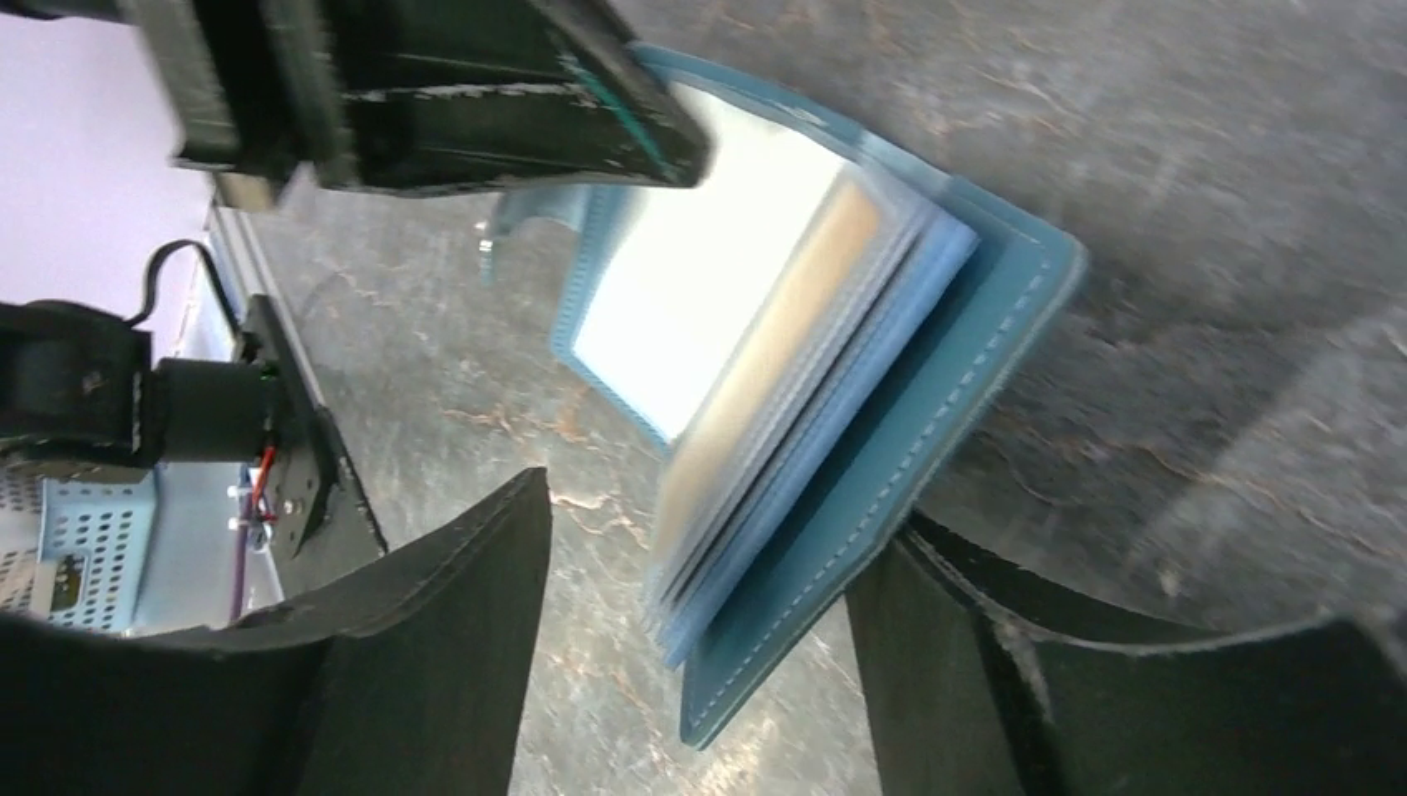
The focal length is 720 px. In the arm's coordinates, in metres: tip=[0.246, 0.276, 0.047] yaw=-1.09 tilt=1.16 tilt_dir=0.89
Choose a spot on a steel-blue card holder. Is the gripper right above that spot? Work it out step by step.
Steel-blue card holder: pixel (1012, 286)
Going straight down, the gripper lands at: (803, 480)
Error right in the image ≈ 0.072 m
Error up in the image ≈ 0.026 m
Image right, in the arm's axes = (cos(yaw), sin(yaw)) = (cos(-1.09), sin(-1.09)) = (0.462, -0.887)
Image up, in the arm's axes = (-sin(yaw), cos(yaw)) = (0.887, 0.462)
Move = error right * image right + error up * image up = 0.072 * (0.462, -0.887) + 0.026 * (0.887, 0.462) = (0.056, -0.052) m
New position = tip + move = (0.246, 0.276) + (0.056, -0.052) = (0.302, 0.224) m
Length of the move = sqrt(0.056^2 + (-0.052)^2) = 0.076 m
Lined up (within 0.02 m)? 0.076 >= 0.02, so no
